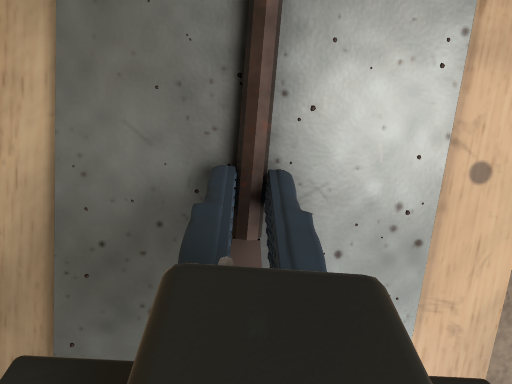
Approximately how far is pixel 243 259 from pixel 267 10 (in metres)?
0.107

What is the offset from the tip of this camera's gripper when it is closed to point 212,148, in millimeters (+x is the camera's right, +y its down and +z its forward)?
(-18, -17, 6)

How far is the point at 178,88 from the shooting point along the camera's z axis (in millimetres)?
169

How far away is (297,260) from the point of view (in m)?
0.105

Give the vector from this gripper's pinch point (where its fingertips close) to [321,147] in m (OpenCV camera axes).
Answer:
(0.034, -0.018, 0.008)

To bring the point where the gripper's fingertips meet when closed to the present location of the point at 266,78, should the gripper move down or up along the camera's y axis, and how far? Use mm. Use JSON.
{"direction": "up", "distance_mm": 44}

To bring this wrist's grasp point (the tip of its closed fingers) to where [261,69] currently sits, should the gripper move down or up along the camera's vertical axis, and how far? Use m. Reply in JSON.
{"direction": "up", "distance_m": 0.047}

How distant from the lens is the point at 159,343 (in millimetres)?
38

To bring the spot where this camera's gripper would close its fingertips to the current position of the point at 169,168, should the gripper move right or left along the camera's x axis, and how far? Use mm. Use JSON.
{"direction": "left", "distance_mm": 39}

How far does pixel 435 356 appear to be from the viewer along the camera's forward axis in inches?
8.30

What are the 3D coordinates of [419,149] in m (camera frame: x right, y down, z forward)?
(0.081, -0.021, 0.179)

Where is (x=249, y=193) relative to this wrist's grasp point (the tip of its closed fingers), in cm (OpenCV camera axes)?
(0.0, 0.4, -0.9)

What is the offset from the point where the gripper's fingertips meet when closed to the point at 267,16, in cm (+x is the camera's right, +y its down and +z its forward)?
(0.7, -6.8, -2.1)

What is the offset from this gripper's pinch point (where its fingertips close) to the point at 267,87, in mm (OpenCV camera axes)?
(7, -40, -15)

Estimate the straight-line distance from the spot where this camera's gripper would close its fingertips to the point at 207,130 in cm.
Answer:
3.3

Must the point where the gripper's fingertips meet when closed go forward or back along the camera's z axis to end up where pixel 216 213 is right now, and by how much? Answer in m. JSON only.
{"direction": "back", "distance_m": 0.045}

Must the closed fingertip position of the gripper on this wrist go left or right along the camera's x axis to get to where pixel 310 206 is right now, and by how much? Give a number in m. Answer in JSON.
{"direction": "right", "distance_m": 0.030}

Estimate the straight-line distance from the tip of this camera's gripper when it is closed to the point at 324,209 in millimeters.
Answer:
41
